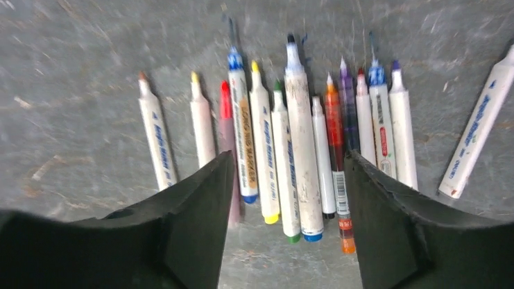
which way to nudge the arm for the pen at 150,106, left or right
left

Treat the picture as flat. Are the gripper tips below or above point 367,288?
above

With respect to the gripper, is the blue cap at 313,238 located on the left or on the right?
right

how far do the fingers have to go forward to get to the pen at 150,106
6.4 cm

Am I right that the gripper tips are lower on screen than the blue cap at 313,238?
no

